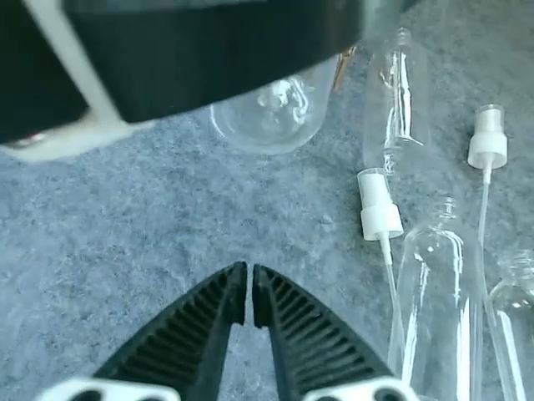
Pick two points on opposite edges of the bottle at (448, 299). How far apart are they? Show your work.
Physical span: about 5.0 cm
Edge pixels: (398, 298), (482, 300)
Span in the image = sqrt((482 - 398)^2 + (300 - 298)^2) = 84 px
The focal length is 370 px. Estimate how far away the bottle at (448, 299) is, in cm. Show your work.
Distance from the camera = focal length * physical span / span in the image = 370 * 5.0 / 84 = 22.0 cm
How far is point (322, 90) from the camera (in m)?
0.275
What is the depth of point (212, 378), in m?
0.088
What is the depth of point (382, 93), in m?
0.278
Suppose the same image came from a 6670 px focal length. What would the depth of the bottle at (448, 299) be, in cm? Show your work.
Distance from the camera = focal length * physical span / span in the image = 6670 * 5.0 / 84 = 397.0 cm
